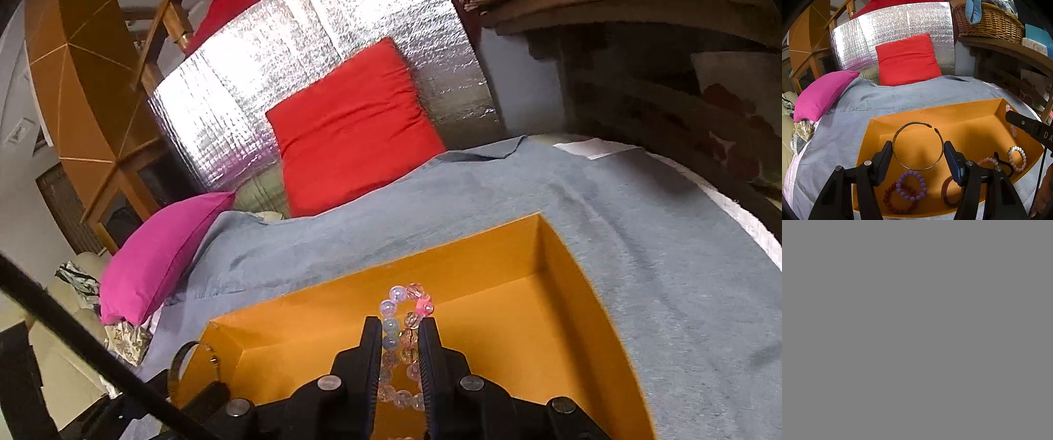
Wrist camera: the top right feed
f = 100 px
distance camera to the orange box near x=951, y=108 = 0.23 m
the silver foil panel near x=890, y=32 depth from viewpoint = 0.57 m
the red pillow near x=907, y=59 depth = 0.60 m
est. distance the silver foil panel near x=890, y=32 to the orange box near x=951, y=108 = 0.75 m
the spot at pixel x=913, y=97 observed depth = 0.40 m
